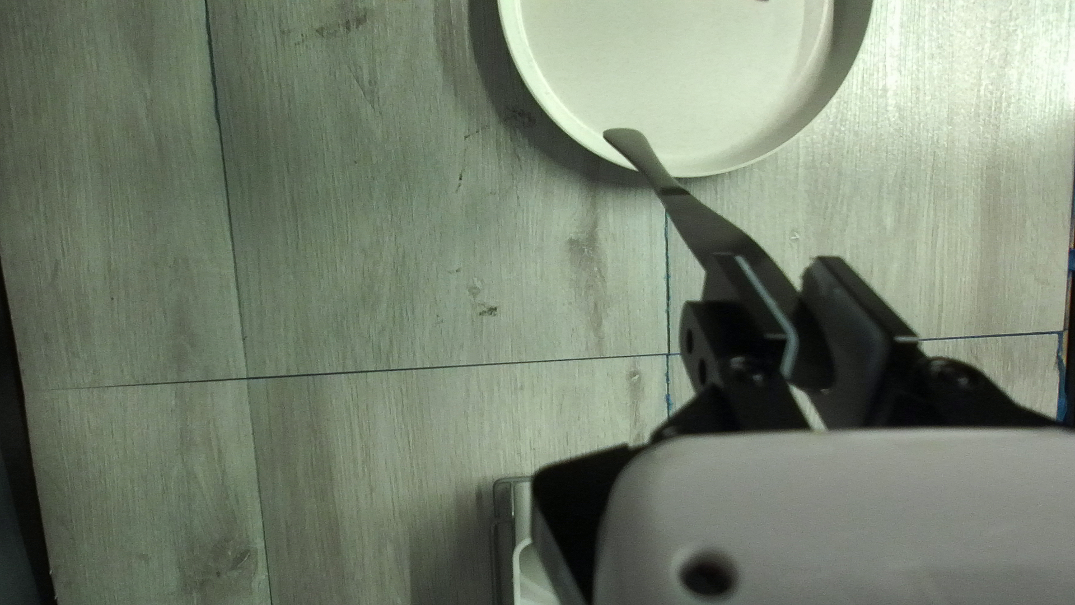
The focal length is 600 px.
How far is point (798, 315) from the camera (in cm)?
14.9
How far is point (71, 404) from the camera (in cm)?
43.3
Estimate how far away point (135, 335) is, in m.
0.429
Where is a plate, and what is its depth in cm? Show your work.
Location: (714, 74)
Edge pixels: (529, 88), (837, 88)
Span in the image = 837 - 529 = 308 px
Actual span ≈ 21.1 cm
Depth = focal length × actual span / span in the image = 600 × 21.1 / 308 = 41.1 cm
